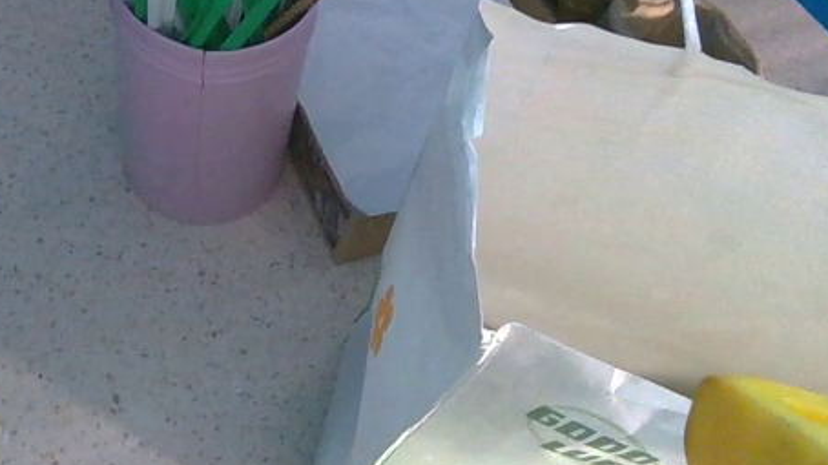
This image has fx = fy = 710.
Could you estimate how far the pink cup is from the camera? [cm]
35.3 cm from the camera.

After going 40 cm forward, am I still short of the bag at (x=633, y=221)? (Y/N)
N

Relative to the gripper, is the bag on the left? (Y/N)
N

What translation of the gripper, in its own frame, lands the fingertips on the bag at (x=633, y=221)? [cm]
Go 11.7 cm right, 7.7 cm down and 16.8 cm forward.

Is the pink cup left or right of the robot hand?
Left!

